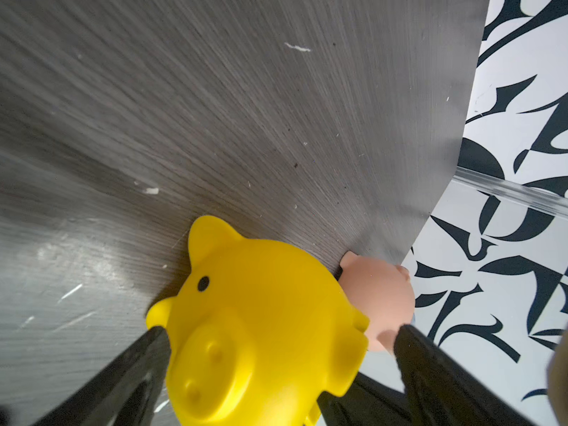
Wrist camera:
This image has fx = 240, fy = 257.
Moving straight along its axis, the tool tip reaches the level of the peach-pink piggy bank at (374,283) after 162 mm.
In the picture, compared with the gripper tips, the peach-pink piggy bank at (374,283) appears higher.
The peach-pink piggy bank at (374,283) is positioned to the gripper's right.
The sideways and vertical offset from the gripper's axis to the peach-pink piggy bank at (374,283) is 121 mm to the right and 128 mm down.
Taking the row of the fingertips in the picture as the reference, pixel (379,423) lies below it.
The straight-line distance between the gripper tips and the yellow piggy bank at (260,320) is 11 mm.
